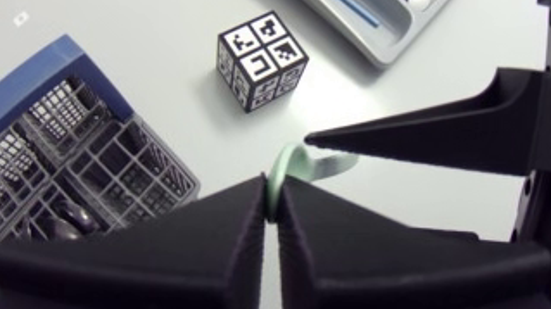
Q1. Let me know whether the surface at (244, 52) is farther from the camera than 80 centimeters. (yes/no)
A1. No

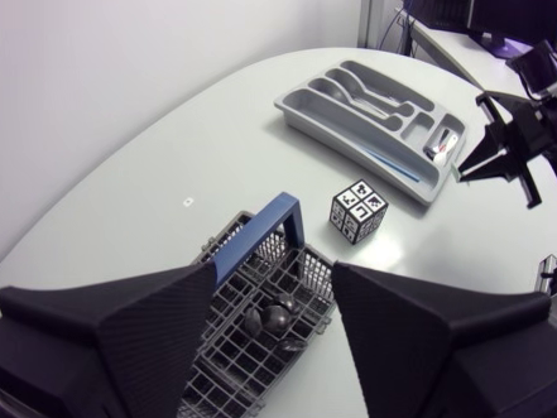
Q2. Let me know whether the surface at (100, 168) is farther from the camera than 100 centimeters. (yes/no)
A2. No

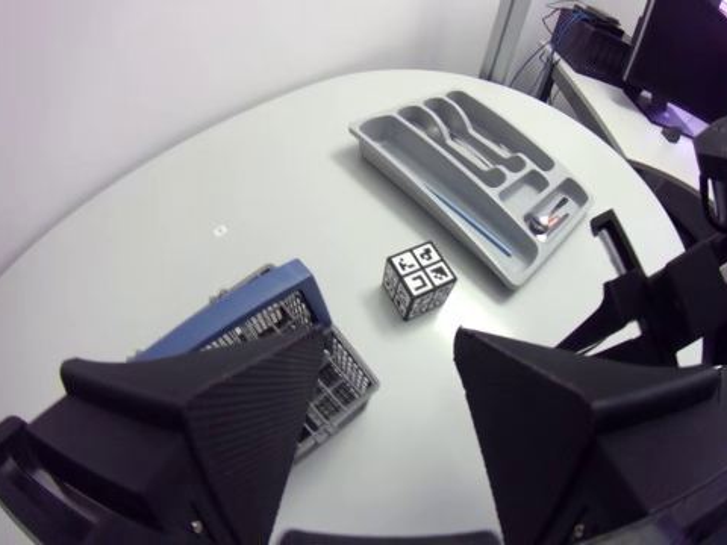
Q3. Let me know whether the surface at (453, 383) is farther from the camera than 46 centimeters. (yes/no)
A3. No

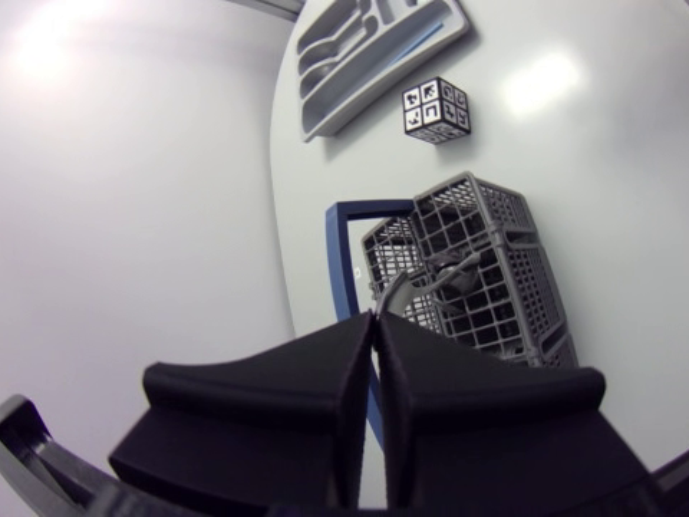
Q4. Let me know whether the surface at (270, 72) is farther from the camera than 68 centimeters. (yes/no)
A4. Yes

